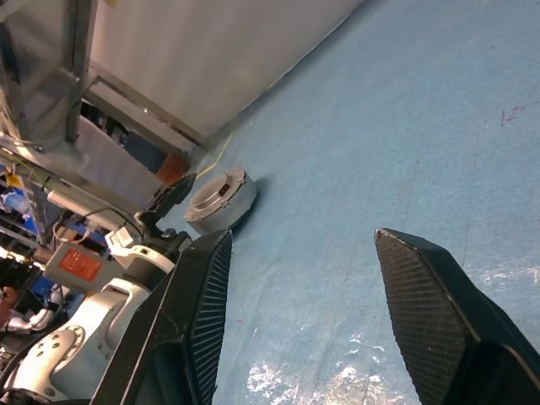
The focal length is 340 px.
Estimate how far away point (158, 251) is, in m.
0.347
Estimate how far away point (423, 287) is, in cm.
7.3
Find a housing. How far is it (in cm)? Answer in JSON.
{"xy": [220, 199], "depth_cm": 42.4}
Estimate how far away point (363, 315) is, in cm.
20.7
